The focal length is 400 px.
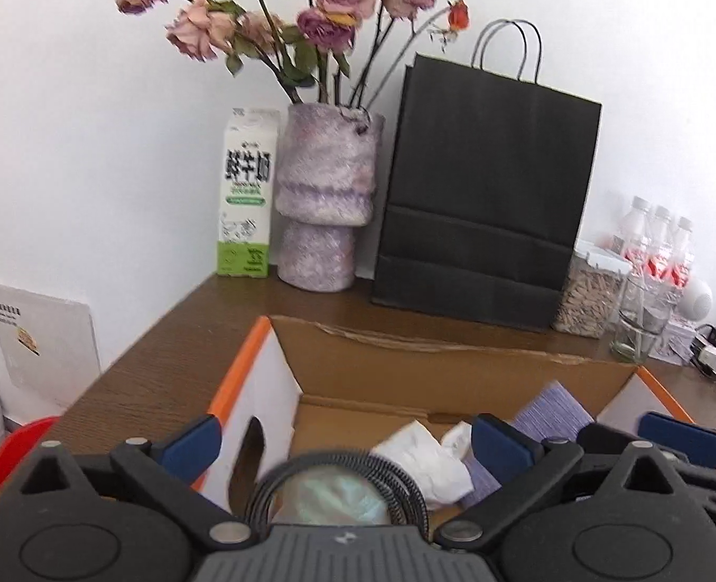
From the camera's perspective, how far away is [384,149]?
1.689 ft

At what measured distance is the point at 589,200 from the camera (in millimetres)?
543

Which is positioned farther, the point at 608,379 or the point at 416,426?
the point at 608,379

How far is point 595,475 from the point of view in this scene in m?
0.078

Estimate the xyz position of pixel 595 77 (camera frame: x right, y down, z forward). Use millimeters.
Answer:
(374, -343, 473)

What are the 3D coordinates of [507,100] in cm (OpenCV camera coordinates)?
(18.4, -23.9, 42.4)

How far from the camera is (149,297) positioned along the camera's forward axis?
66.9 cm

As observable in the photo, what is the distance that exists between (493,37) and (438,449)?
54.6cm

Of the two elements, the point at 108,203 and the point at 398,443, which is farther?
the point at 108,203

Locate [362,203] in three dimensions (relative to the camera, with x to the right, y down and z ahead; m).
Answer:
(0.006, -0.109, 0.483)

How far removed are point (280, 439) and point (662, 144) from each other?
71.7 cm

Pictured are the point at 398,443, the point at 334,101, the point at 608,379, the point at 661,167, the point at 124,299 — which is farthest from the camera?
the point at 124,299

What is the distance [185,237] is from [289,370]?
1.447 ft

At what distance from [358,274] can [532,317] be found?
25.8 centimetres

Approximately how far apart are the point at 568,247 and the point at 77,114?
847mm

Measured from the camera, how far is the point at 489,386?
29.3 centimetres

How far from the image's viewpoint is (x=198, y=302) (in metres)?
0.445

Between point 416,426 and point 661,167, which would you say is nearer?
point 416,426

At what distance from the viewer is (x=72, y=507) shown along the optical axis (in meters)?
0.051

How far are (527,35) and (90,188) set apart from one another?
2.586ft

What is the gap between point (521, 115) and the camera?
1.397 ft

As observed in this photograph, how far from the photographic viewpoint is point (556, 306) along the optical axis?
49.0 cm

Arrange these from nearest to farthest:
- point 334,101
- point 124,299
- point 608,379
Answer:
point 608,379, point 334,101, point 124,299
